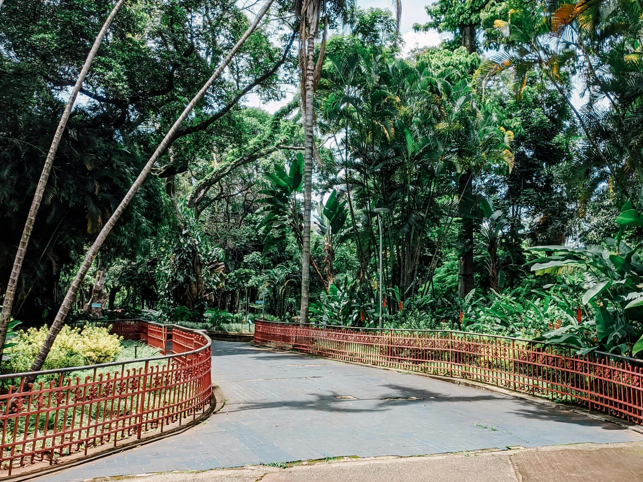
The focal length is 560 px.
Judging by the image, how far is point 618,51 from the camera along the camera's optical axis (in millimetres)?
13194

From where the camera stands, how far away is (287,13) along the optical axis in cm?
2180

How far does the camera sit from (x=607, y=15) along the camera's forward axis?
485 inches

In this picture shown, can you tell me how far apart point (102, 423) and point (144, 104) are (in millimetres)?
13248

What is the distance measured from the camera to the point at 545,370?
33.2ft

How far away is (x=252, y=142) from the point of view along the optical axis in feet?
90.6

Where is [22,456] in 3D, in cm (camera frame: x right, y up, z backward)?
(-297, -215, -580)

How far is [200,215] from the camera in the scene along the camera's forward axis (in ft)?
112

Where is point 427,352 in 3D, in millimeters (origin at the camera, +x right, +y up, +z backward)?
(2613, -2722, -13784)

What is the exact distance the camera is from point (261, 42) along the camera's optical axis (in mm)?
20490

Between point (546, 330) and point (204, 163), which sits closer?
point (546, 330)

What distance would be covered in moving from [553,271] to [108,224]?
426 inches

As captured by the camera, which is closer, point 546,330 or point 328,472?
point 328,472

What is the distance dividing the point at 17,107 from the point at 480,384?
13.0 metres

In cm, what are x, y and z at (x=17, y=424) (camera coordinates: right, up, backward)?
(-321, -194, -616)

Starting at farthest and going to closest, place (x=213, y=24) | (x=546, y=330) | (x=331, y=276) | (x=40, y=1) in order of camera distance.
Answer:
1. (x=331, y=276)
2. (x=213, y=24)
3. (x=40, y=1)
4. (x=546, y=330)

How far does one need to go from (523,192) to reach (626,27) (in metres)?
9.50

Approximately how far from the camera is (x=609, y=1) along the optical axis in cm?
1173

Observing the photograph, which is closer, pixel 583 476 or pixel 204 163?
pixel 583 476

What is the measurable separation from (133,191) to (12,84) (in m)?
8.22

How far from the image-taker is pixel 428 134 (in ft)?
61.6

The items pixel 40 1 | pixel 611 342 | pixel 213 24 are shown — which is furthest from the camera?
pixel 213 24

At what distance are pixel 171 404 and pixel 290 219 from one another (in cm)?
1590
